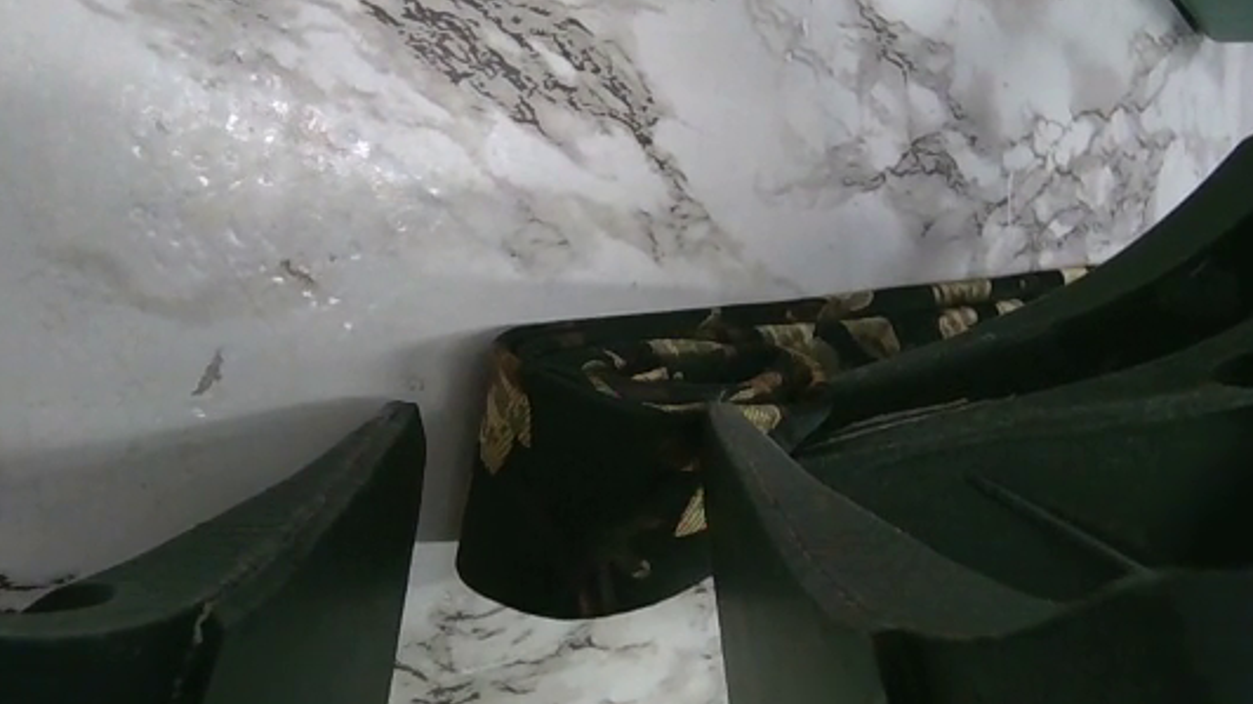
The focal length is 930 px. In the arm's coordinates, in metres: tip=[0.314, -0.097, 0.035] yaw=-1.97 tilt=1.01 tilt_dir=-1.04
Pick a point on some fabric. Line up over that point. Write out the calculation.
Fabric: at (587, 507)
Where the gripper would land: (561, 424)
Offset right in the image ≈ 0.000 m
Offset up in the image ≈ -0.012 m
Image right, in the arm's axes = (cos(yaw), sin(yaw)) = (cos(-1.97), sin(-1.97)) = (-0.389, -0.921)
Image up, in the arm's axes = (-sin(yaw), cos(yaw)) = (0.921, -0.389)
Move = offset right · image right + offset up · image up = 0.000 · (-0.389, -0.921) + (-0.012) · (0.921, -0.389) = (-0.011, 0.005) m
New position = tip + move = (0.314, -0.097) + (-0.011, 0.005) = (0.303, -0.092) m
Distance to move = √((-0.011)² + 0.005²) = 0.012 m
Lined up already (within 0.02 m)? 0.012 < 0.02, so yes
